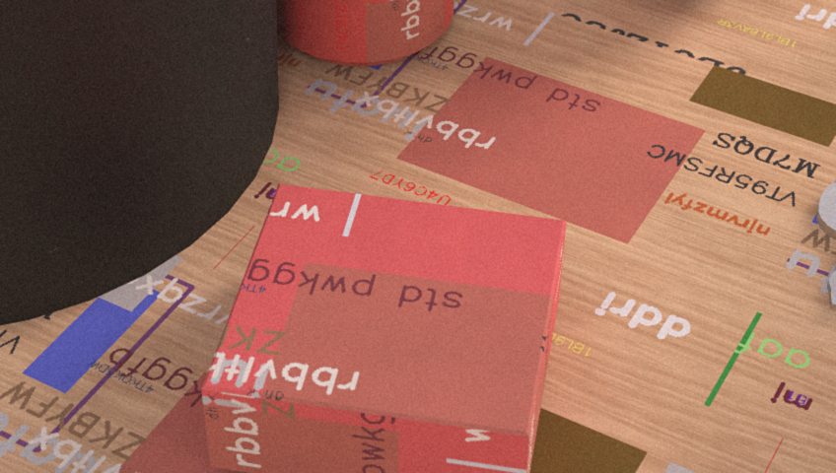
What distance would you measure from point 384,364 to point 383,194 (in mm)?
100

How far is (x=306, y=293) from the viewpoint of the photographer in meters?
0.409

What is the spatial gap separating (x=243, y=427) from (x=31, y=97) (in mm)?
95

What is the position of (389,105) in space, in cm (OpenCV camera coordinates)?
(-0.9, -4.1, 51.3)

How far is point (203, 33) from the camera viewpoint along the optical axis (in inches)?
16.77

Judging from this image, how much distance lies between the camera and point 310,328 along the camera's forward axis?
15.73 inches

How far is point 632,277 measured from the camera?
1.500 ft

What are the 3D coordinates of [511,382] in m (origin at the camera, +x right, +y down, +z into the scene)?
(0.022, 0.035, 0.387)

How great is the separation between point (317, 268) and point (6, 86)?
88mm

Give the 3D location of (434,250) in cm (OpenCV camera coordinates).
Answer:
(0.4, 0.4, 42.0)

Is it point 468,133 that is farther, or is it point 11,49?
point 468,133

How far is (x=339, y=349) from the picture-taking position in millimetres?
395

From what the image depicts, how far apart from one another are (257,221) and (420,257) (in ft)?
0.238

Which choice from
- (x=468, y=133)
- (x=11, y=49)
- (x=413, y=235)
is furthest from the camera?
(x=468, y=133)

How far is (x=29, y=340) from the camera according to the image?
0.437 m

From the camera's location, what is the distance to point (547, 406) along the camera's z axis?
0.422 m

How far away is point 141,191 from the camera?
1.432 ft

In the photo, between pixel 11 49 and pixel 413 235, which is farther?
pixel 413 235

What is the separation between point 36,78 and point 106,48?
0.019m

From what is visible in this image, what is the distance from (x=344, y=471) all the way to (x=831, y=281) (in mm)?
150

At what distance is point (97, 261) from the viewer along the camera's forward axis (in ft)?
1.447

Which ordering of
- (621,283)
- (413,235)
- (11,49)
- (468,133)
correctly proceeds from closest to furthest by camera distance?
(11,49) → (413,235) → (621,283) → (468,133)
